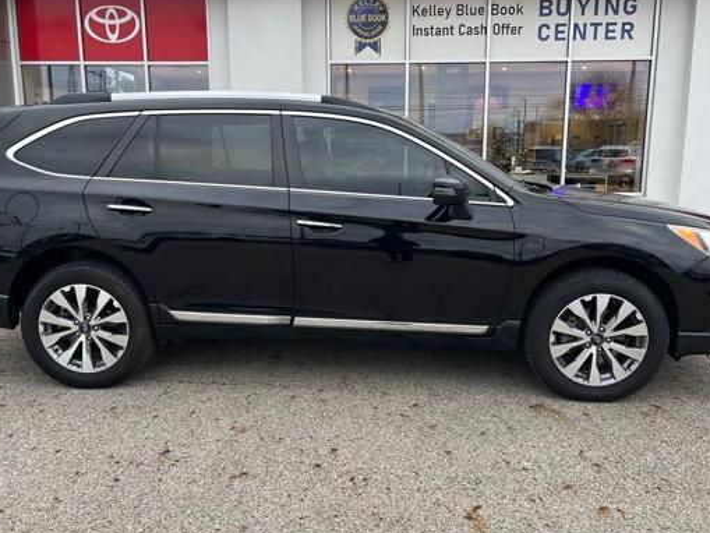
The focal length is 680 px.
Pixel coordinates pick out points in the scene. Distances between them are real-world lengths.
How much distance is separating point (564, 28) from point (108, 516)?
33.8 ft

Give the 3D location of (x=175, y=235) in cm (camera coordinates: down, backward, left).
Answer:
(-19, -407, 108)

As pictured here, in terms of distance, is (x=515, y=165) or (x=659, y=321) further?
(x=515, y=165)

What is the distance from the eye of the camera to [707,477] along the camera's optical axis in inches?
125

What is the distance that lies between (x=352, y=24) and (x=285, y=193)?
787 cm

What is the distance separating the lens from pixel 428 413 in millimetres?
3888

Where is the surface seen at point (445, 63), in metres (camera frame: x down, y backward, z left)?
(-3.33, -11.13, -1.49)

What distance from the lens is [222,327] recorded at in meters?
4.20

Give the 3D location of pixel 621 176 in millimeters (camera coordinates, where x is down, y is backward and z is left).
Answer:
(-1513, -11374, -4484)

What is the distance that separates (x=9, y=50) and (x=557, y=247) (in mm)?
10986

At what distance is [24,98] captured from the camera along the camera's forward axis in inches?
467

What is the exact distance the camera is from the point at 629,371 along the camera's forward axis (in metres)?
3.97

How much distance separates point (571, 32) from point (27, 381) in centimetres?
961

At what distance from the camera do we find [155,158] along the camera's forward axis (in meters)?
4.18

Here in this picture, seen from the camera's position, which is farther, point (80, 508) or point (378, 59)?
point (378, 59)

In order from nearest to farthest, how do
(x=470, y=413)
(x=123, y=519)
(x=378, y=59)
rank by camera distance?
(x=123, y=519) < (x=470, y=413) < (x=378, y=59)

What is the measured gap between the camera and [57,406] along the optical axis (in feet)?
13.1

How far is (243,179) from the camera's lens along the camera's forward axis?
413 cm

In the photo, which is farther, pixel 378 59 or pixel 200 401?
pixel 378 59

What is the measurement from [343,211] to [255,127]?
78 cm

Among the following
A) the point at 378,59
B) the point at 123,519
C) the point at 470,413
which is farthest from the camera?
the point at 378,59

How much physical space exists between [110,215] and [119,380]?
1030mm

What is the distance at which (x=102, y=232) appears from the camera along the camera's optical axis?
4069 millimetres
